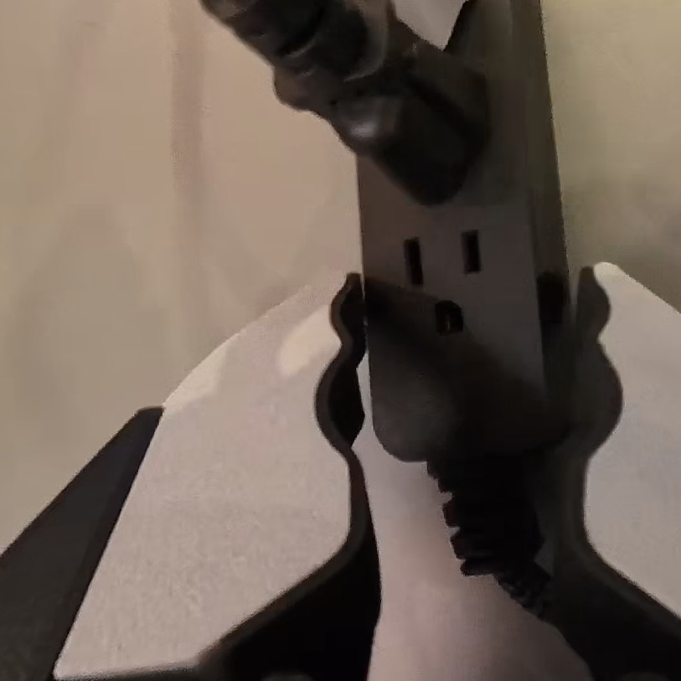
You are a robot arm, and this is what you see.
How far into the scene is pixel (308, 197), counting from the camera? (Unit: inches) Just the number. 6.9
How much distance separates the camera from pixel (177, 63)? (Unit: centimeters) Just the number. 19.6
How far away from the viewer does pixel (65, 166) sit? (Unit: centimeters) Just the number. 20.8
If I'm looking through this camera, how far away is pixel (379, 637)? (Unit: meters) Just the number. 0.158
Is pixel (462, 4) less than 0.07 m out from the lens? no
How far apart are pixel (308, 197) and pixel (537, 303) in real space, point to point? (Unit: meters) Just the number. 0.078
